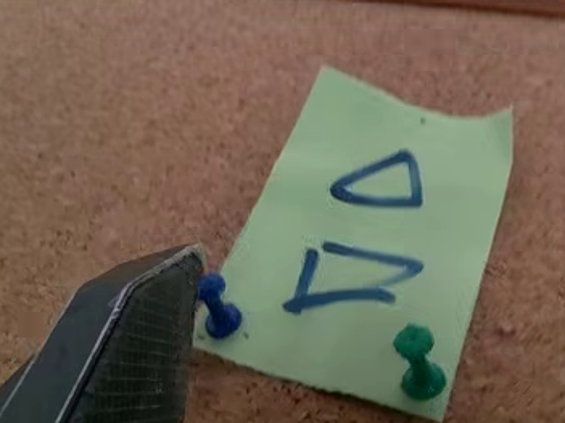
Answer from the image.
### Report the depth value at the spot at pixel 480,192. Use meters. Reply in plain English.
I'd estimate 0.140 m.

### Is the blue pushpin at 221,309 nearer to the camera than the spot at pixel 131,354, or the other way round? Reply in plain English.
The spot at pixel 131,354 is closest.

### Determine whether the spot at pixel 166,415 is positioned at a distance of less than 0.1 m from the camera. Answer yes or no.
Yes.

